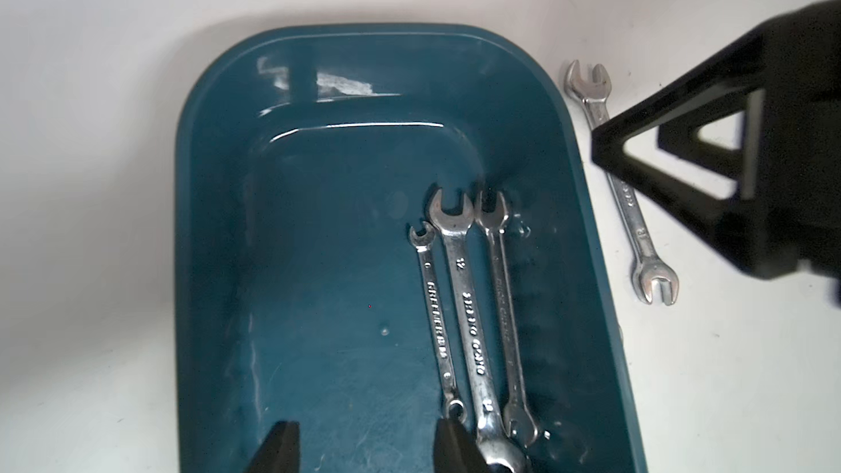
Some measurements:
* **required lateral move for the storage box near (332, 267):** left
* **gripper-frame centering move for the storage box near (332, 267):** left 0.021 m, down 0.026 m
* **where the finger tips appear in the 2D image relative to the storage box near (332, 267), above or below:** below
